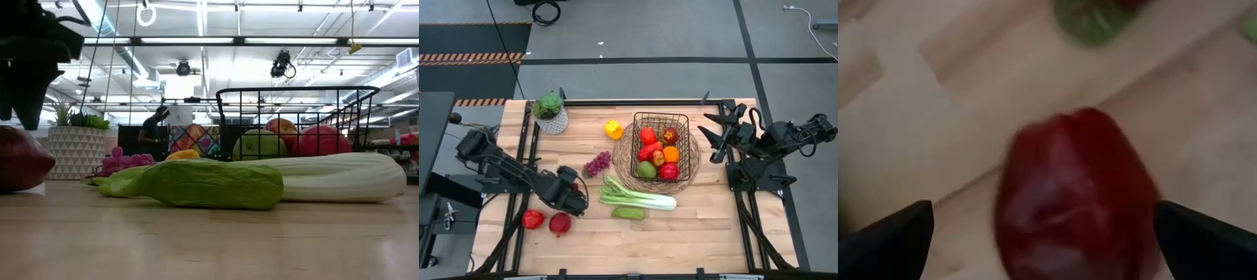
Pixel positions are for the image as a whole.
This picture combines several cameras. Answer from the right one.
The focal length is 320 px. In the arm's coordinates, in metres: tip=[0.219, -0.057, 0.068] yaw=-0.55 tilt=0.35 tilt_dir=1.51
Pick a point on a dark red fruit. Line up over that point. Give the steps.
Dark red fruit: pixel (1076, 217)
Going straight down, the gripper lands at: (1051, 212)
Offset right in the image ≈ 0.009 m
Offset up in the image ≈ -0.001 m
Image right, in the arm's axes = (cos(yaw), sin(yaw)) = (cos(-0.55), sin(-0.55)) = (0.853, -0.523)
Image up, in the arm's axes = (-sin(yaw), cos(yaw)) = (0.523, 0.853)
Move = offset right · image right + offset up · image up = 0.009 · (0.853, -0.523) + (-0.001) · (0.523, 0.853) = (0.007, -0.006) m
New position = tip + move = (0.219, -0.057) + (0.007, -0.006) = (0.226, -0.063) m
Length of the move = √(0.007² + (-0.006)²) = 0.009 m
Lined up to begin with (within 0.02 m)? 0.009 < 0.02, so yes
